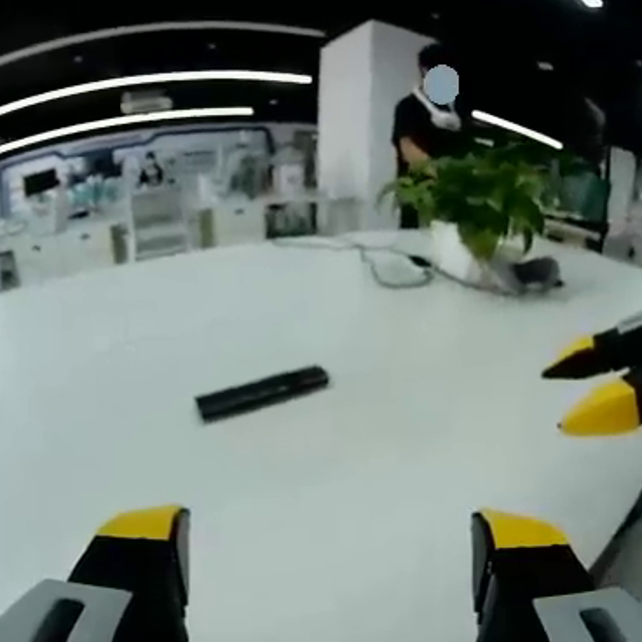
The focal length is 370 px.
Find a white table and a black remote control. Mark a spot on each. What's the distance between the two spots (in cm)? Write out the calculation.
White table: pixel (334, 508), depth ≈ 25.4 cm
Black remote control: pixel (262, 393), depth ≈ 37.9 cm
Offset across the image ≈ 10.0 cm
Depth offset = 37.9 - 25.4 = 12.5 cm
Distance = √(offset across the image² + depth offset²) = √(10.0² + 12.5²) = 16.0 cm
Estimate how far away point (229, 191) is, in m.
3.252
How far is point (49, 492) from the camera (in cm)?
22.8
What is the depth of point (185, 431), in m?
0.327
